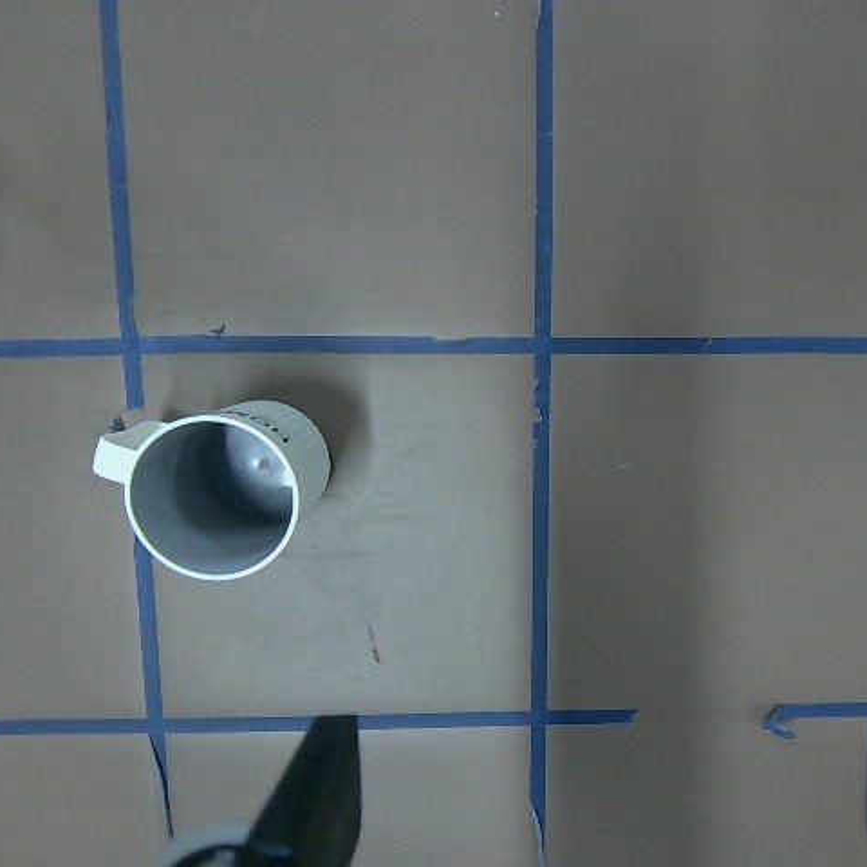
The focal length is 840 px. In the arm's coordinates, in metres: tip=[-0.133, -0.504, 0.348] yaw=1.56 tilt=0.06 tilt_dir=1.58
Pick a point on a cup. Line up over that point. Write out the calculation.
Cup: pixel (223, 483)
Where the gripper would land: (531, 467)
Gap right in the picture ≈ -0.184 m
Gap up in the picture ≈ -0.005 m
Picture right, in the arm's axes = (cos(yaw), sin(yaw)) = (cos(1.56), sin(1.56)) = (0.011, 1.000)
Picture up, in the arm's axes = (-sin(yaw), cos(yaw)) = (-1.000, 0.011)
Move = gap right × picture right + gap up × picture up = -0.184 × (0.011, 1.000) + (-0.005) × (-1.000, 0.011) = (0.003, -0.184) m
Target = tip + move = (-0.133, -0.504) + (0.003, -0.184) = (-0.130, -0.688) m
Length of the move = √(0.003² + (-0.184)²) = 0.184 m
Lined up to begin with (within 0.02 m)? 0.184 ≥ 0.02, so no
